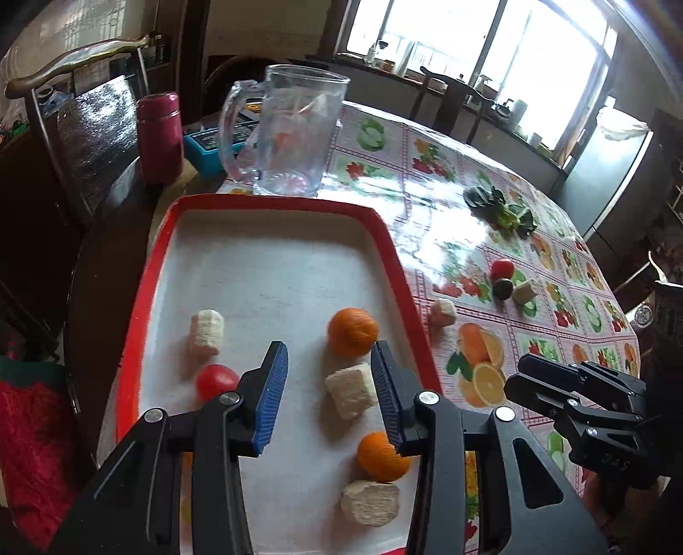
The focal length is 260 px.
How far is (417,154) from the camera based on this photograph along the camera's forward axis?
1.339 ft

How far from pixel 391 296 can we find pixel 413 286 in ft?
0.133

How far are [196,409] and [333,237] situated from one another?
0.197 metres

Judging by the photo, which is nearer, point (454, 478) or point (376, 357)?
point (454, 478)

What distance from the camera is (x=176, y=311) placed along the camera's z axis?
0.179 meters

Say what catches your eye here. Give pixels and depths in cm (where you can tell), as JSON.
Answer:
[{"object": "blue box", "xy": [209, 147], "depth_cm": 27.6}, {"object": "red tomato", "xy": [215, 381], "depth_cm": 13.1}, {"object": "clear glass pitcher", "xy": [294, 132]}, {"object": "red-rimmed white tray", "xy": [141, 299], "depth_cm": 15.0}, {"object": "red flask", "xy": [159, 137], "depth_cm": 26.2}, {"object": "pale chunk", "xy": [349, 391], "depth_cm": 15.3}]

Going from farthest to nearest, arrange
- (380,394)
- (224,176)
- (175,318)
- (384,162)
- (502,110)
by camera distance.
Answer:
(502,110) → (384,162) → (224,176) → (175,318) → (380,394)

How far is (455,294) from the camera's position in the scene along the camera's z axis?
261 millimetres

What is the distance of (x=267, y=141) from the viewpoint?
8.91 inches

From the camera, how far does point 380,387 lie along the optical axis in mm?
97

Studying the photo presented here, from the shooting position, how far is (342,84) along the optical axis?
7.57 inches

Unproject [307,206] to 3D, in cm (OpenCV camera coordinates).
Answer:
(-2.2, -7.4, 25.7)

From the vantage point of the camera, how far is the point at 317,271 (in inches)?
9.22

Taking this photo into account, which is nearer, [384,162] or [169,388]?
[169,388]

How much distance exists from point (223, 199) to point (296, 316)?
13.5 cm

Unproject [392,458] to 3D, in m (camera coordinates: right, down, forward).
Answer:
(0.036, 0.102, 0.122)

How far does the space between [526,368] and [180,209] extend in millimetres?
325

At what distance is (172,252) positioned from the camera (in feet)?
0.664
